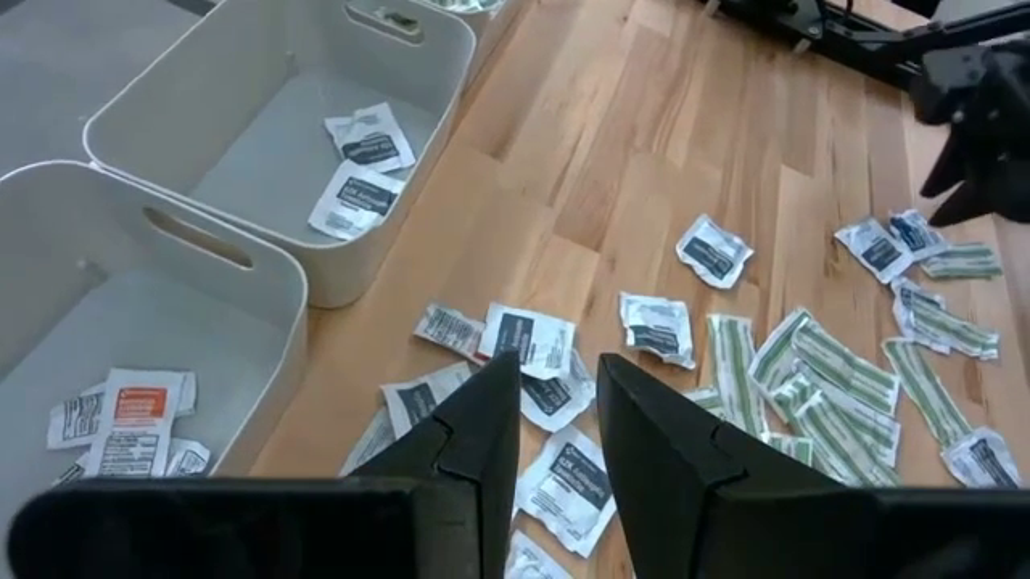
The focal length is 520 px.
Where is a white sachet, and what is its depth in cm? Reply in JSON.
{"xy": [655, 316], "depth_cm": 35.3}
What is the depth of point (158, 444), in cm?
24.8
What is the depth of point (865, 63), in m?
0.562
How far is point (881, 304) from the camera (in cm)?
40.9
